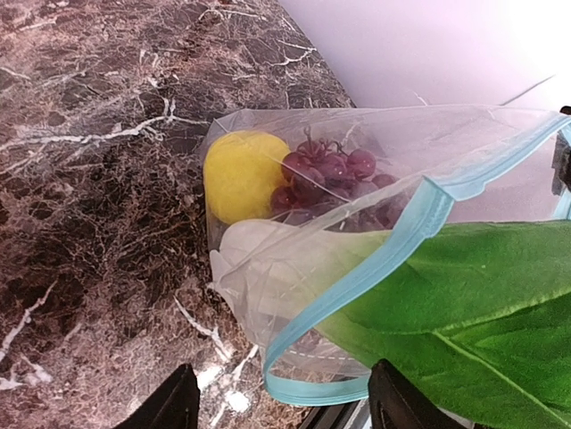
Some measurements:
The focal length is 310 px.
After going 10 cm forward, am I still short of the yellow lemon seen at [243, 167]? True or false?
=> true
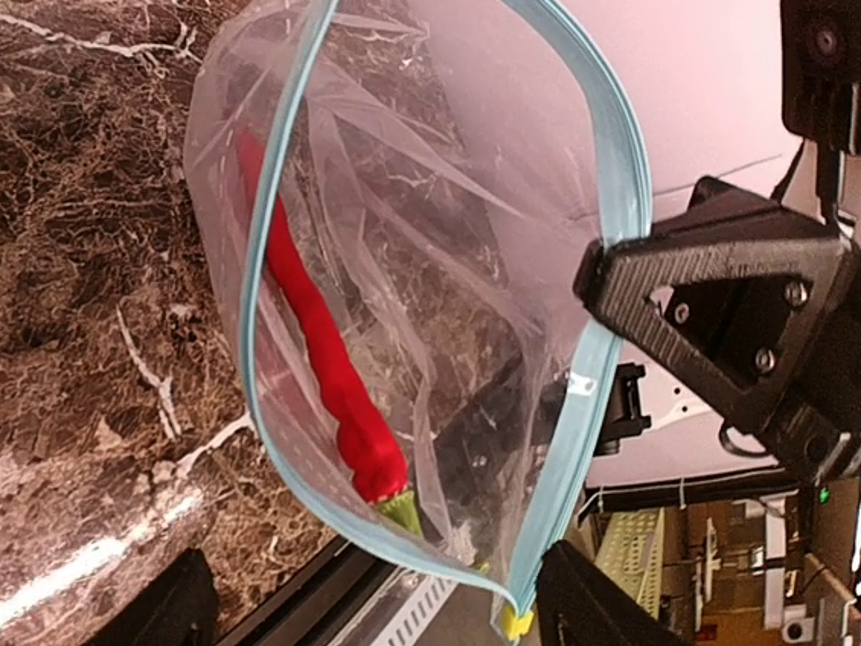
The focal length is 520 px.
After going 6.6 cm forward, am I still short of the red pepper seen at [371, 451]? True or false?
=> true
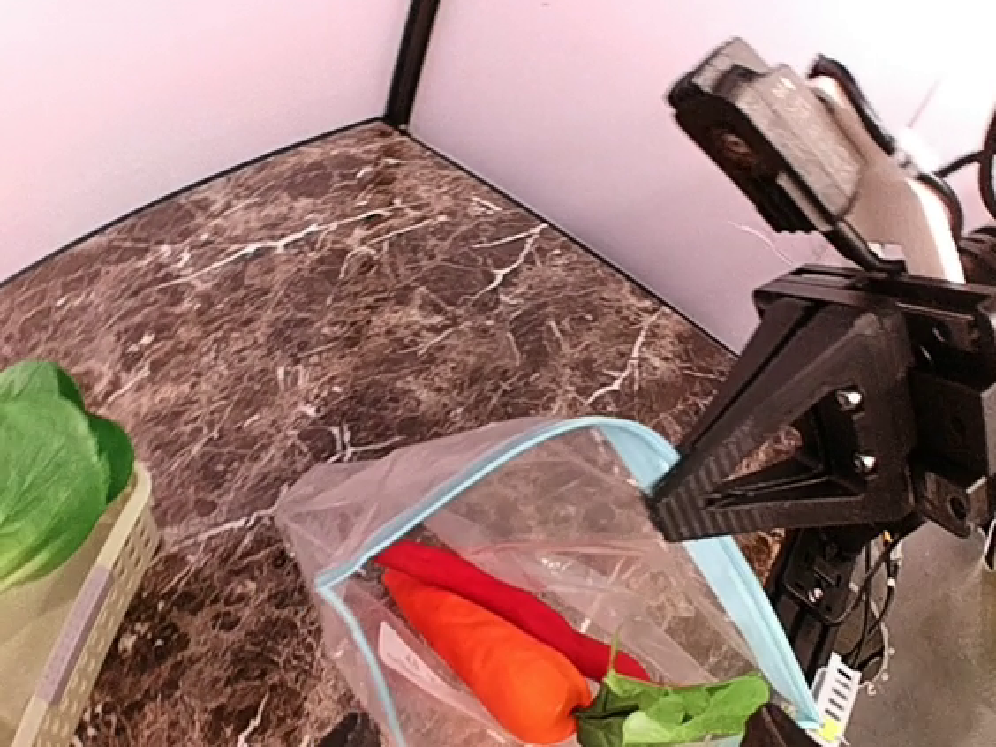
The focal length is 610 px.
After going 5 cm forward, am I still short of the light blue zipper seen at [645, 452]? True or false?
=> true
